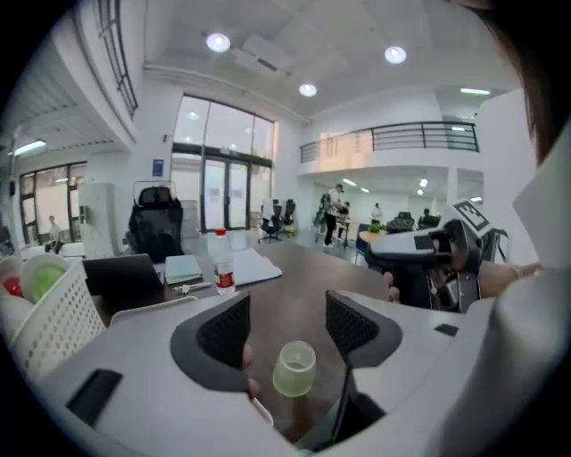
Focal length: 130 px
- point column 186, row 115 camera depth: 8.7 ft.
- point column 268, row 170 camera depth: 16.1 ft.
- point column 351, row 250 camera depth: 11.6 ft.
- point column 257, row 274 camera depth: 1.8 ft.
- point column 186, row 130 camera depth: 9.1 ft.
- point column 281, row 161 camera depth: 15.7 ft.
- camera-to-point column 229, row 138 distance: 12.1 ft.
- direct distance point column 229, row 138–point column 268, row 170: 5.9 ft.
